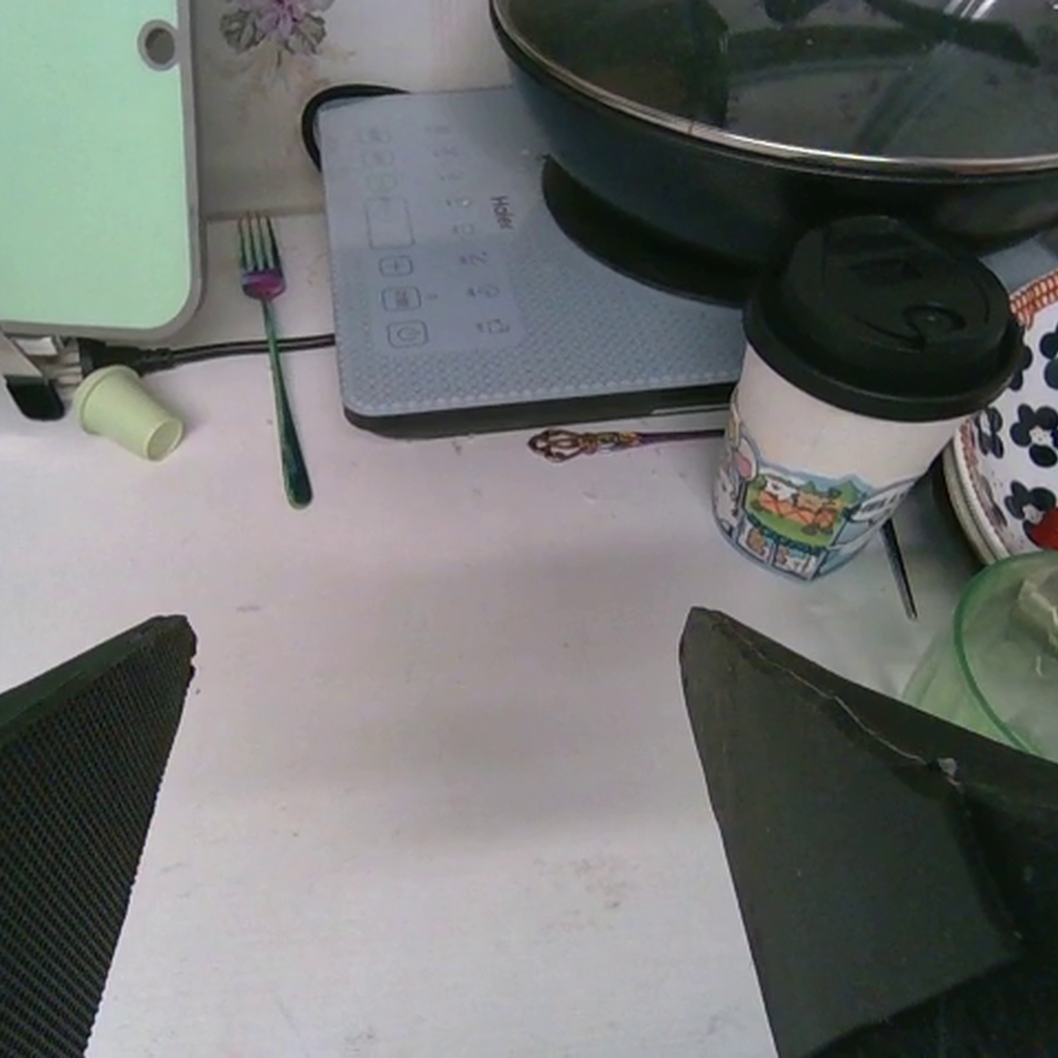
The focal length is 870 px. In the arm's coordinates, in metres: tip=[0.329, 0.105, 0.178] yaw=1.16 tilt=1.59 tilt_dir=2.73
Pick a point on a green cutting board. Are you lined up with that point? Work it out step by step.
Green cutting board: pixel (20, 131)
Spot straight below the gripper: (446, 931)
Gap right in the image ≈ -0.171 m
Gap up in the image ≈ 0.280 m
Image right, in the arm's axes = (cos(yaw), sin(yaw)) = (cos(1.16), sin(1.16)) = (0.399, 0.917)
Image up, in the arm's axes = (-sin(yaw), cos(yaw)) = (-0.917, 0.399)
Move = gap right × image right + gap up × image up = -0.171 × (0.399, 0.917) + 0.280 × (-0.917, 0.399) = (-0.325, -0.045) m
Target = tip + move = (0.329, 0.105) + (-0.325, -0.045) = (0.004, 0.060) m
Length of the move = √((-0.325)² + (-0.045)²) = 0.328 m
Lined up (within 0.02 m)? 0.328 ≥ 0.02, so no
